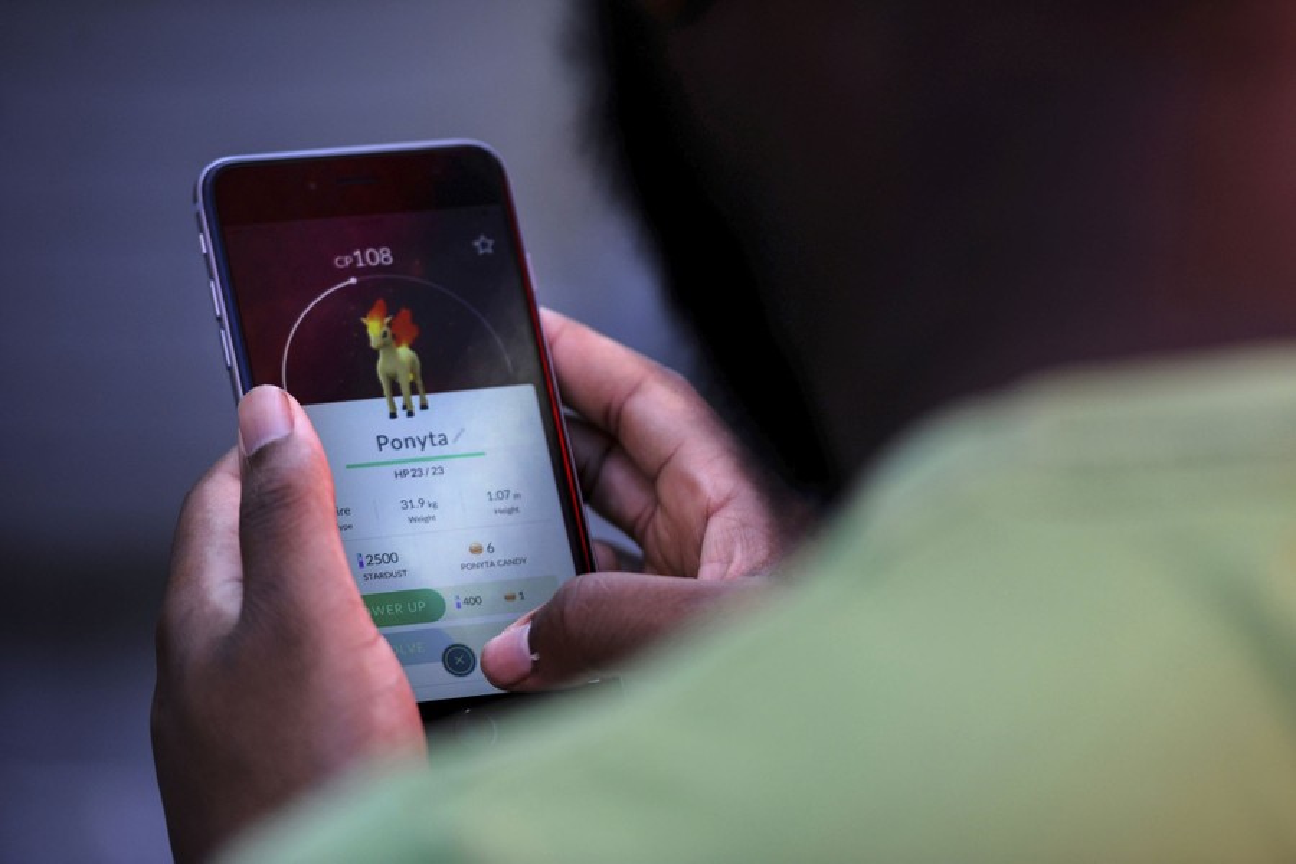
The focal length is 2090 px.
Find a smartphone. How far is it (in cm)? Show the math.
Pixel: (406, 383)
Opposite edges: (320, 150), (497, 694)
Size in pixels = √((497 − 320)² + (694 − 150)²) = 572 px
Actual size ≈ 12.6 cm
Distance from the camera = focal length × actual size / size in pixels = 2090 × 12.6 / 572 = 46.0 cm
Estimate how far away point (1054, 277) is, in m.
0.296
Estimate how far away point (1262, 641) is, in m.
0.253
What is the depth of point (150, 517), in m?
0.589
